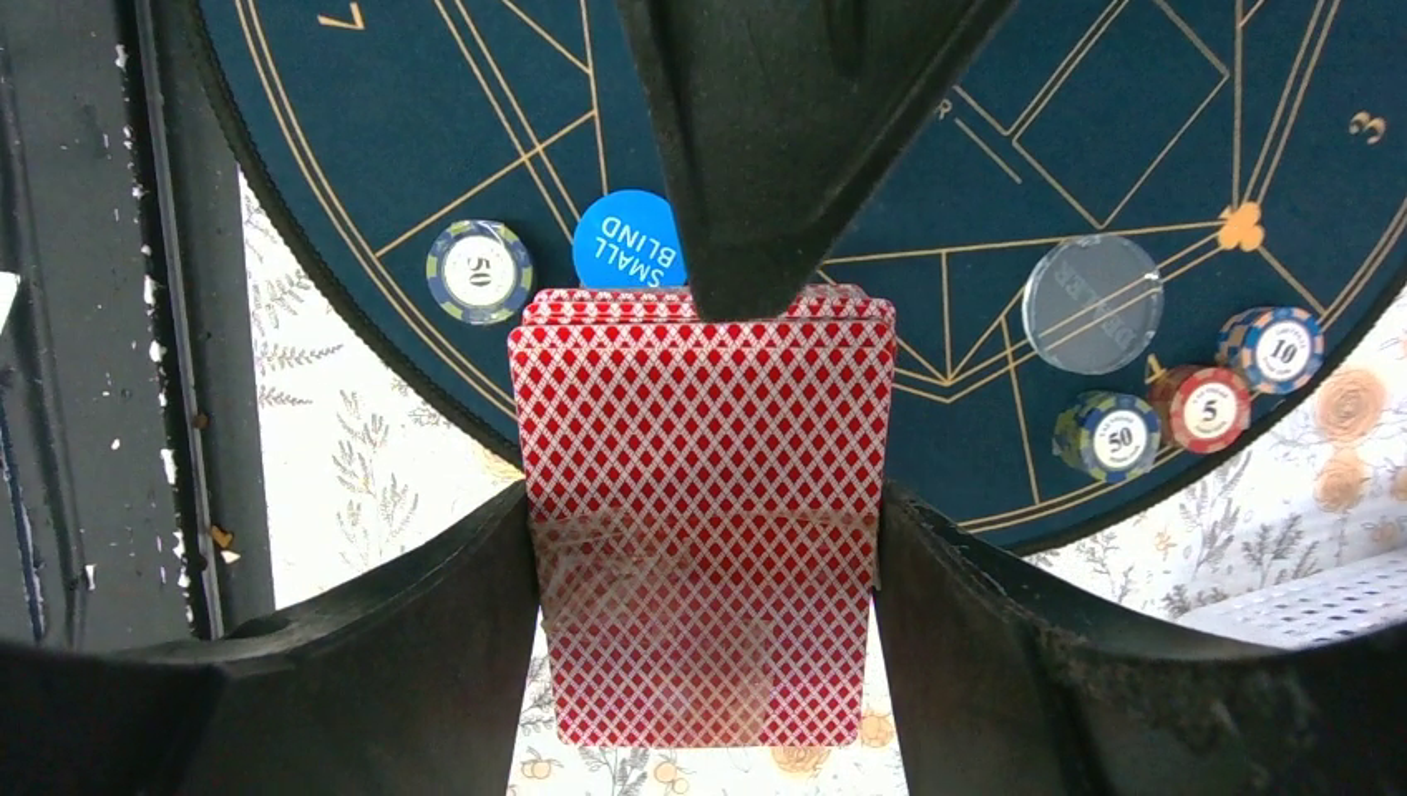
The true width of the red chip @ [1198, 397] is 0.043 meters.
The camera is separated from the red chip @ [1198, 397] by 0.327 meters.
